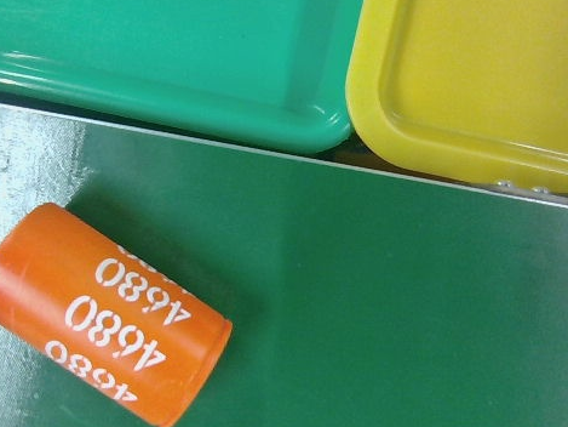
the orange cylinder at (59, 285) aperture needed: 44 mm
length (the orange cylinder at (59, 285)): 80 mm
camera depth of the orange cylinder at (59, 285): 183 mm
